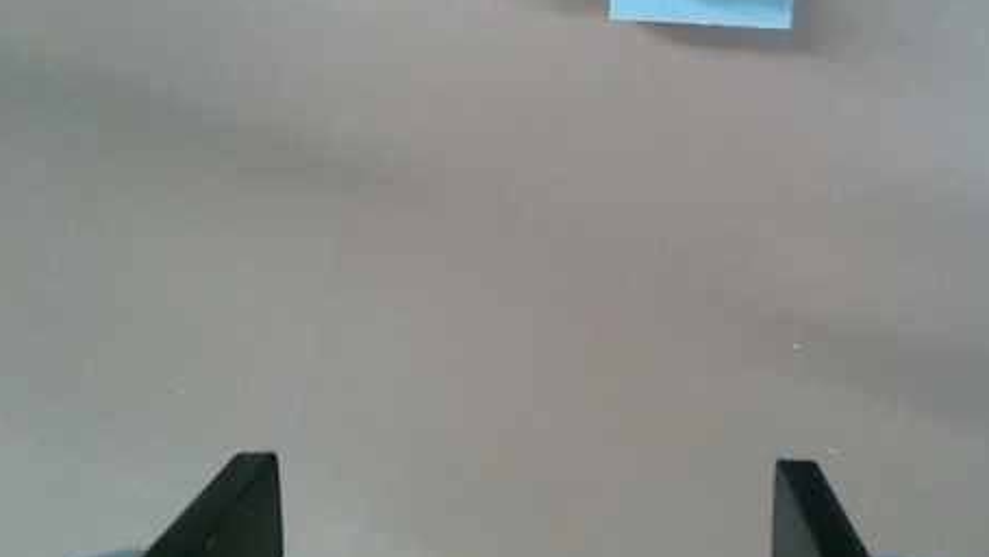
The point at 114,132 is 0.0 cm above the table.
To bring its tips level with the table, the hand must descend 36.7 cm.
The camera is 50.4 cm above the table.
